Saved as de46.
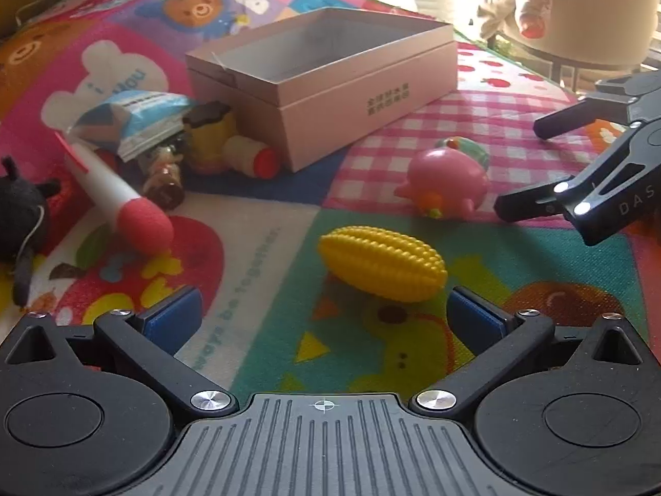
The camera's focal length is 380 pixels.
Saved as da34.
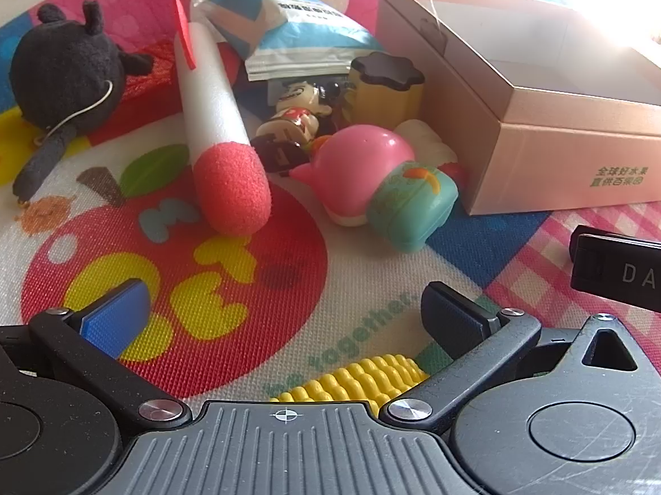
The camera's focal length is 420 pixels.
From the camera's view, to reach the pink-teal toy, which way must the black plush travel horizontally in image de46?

right

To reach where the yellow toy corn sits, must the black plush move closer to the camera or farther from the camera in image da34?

closer

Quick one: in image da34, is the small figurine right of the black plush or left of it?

right

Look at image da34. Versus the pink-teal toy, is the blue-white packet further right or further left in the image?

left

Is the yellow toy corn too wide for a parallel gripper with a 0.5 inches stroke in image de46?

yes

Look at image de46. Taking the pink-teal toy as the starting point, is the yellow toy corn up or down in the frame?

down

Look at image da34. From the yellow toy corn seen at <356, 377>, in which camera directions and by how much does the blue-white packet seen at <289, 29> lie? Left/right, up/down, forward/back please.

left by 0.6 inches, up by 5.4 inches, forward by 5.0 inches

